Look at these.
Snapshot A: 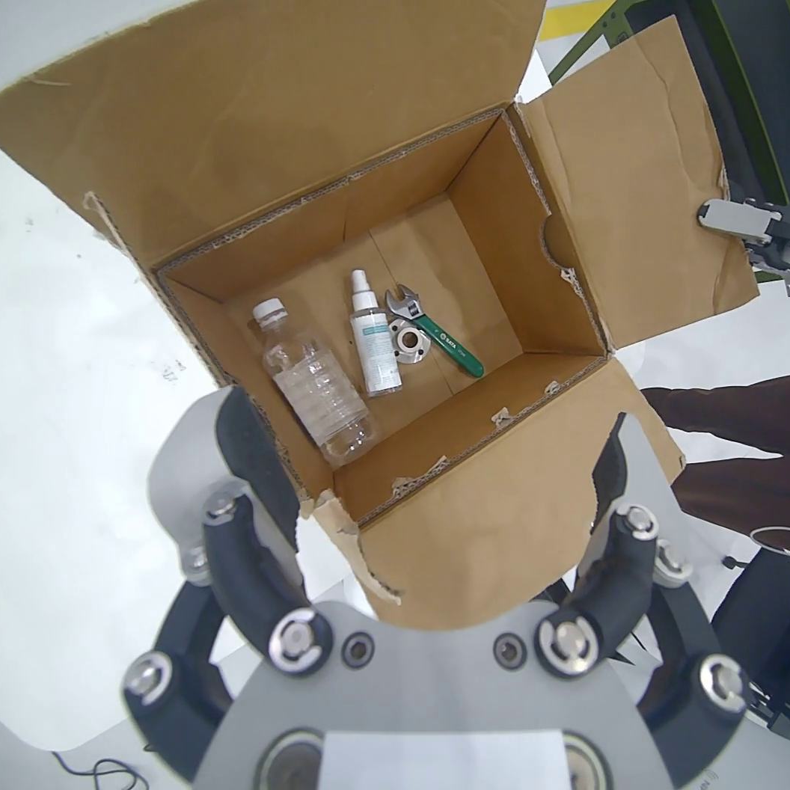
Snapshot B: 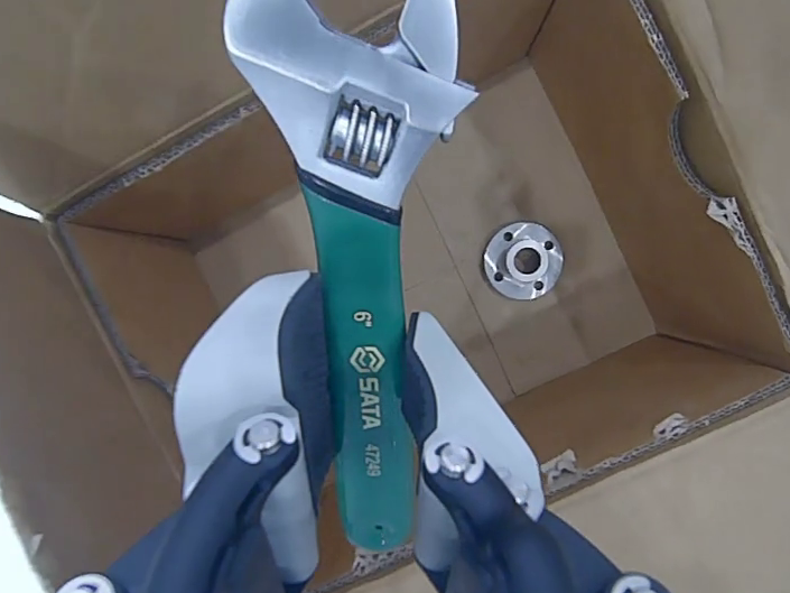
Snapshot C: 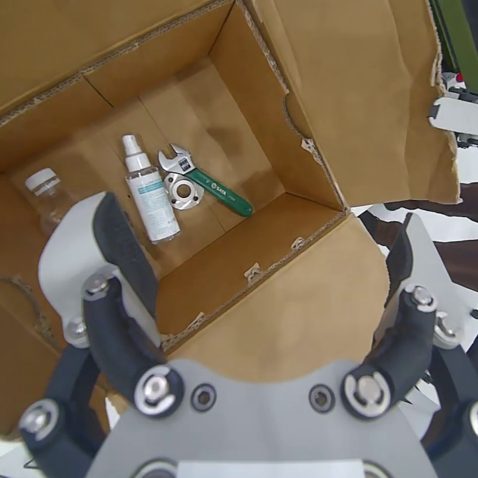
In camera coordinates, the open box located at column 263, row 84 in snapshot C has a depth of 11.3 in.
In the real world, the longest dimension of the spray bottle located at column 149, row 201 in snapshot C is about 5.4 in.
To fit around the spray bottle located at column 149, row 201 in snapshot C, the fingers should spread 1.6 in.
